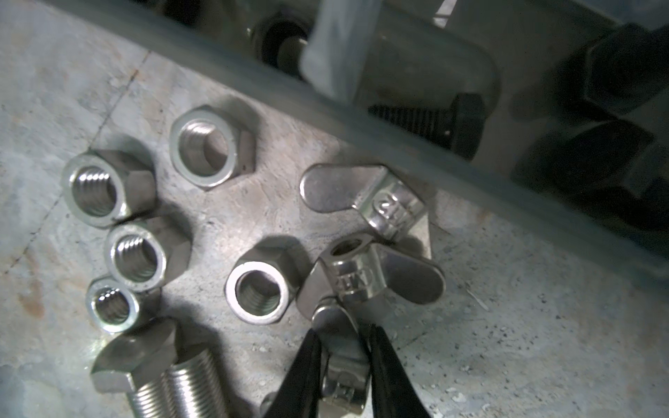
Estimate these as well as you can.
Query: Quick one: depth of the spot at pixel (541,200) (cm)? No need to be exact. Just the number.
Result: 8
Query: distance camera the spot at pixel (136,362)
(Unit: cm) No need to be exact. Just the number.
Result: 8
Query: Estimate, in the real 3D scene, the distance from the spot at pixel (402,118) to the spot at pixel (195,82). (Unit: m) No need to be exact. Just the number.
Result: 0.07
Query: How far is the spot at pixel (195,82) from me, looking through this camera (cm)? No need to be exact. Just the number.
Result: 8
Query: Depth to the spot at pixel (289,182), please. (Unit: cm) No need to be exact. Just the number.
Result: 9
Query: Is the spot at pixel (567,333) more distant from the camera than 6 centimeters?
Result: Yes.
